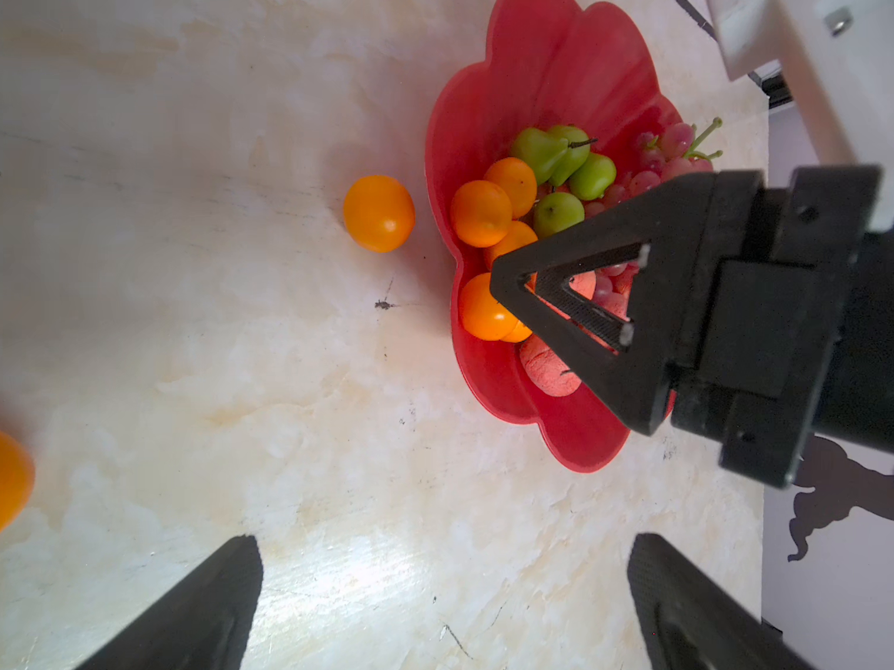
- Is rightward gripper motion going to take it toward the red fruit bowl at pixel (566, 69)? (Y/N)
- Y.
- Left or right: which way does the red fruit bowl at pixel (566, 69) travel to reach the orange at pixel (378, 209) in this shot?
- Left.
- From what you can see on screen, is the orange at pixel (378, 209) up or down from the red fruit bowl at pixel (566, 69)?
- Down.
